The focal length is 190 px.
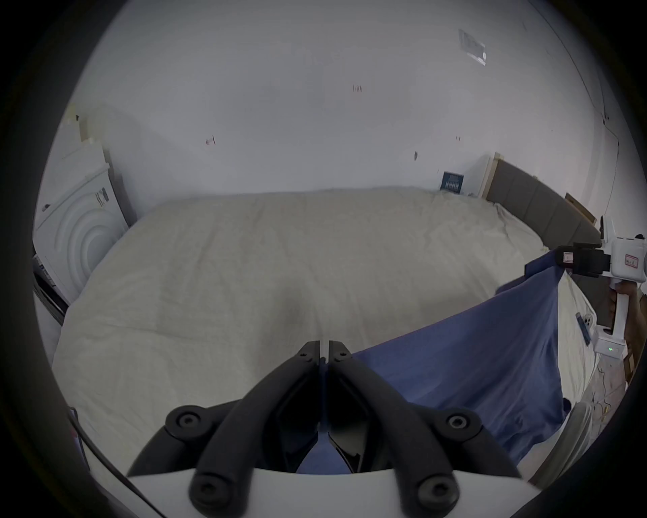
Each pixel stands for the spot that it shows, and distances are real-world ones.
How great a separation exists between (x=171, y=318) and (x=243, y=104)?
2.666 feet

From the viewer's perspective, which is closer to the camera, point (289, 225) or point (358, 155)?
point (289, 225)

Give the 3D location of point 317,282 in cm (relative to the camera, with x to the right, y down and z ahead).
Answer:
(-1.4, 4.9, 40.0)

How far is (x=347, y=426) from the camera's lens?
68 mm

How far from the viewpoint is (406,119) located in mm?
693

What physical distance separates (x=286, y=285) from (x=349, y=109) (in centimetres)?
76.9

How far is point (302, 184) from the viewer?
0.855 m

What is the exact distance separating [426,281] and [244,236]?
1.648ft

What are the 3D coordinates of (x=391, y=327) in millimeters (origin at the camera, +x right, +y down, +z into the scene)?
(122, 125, 321)

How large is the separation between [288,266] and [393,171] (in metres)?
0.774

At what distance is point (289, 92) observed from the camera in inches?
22.58

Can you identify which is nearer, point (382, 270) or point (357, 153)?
point (382, 270)

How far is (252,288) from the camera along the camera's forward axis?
1.243 feet

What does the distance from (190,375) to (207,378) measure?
33 millimetres

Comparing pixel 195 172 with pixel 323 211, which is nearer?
pixel 323 211

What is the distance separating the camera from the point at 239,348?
0.917 feet

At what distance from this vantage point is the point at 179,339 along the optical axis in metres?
0.270

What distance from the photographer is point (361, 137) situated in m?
0.744

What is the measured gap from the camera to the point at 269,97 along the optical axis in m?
0.574

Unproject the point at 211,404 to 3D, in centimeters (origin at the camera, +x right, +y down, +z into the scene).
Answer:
(-17.2, 22.0, 20.1)

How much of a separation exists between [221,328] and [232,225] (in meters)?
0.371

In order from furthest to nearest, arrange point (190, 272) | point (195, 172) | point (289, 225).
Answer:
point (195, 172) → point (289, 225) → point (190, 272)

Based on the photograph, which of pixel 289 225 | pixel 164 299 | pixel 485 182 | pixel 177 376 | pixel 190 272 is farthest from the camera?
pixel 485 182
